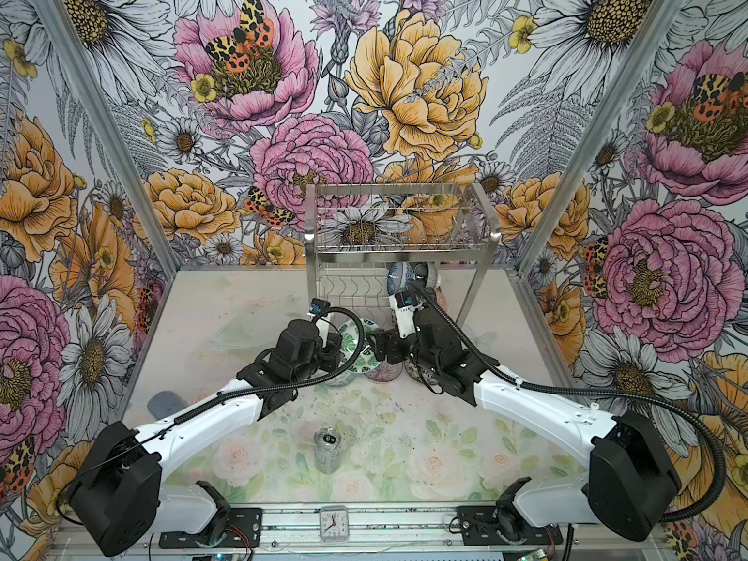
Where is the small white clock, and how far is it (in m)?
(333, 521), 0.743 m
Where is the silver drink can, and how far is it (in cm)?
(327, 438), 72.8 cm
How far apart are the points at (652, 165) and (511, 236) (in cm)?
43.3
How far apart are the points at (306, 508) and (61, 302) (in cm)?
66.7
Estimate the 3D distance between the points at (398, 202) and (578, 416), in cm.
75.9
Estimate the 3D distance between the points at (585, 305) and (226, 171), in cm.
103.6
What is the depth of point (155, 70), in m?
0.814
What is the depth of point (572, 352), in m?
1.041
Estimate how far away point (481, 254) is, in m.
0.777
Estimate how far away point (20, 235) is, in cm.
65.2
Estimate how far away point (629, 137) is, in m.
0.838
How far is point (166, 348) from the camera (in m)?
1.021
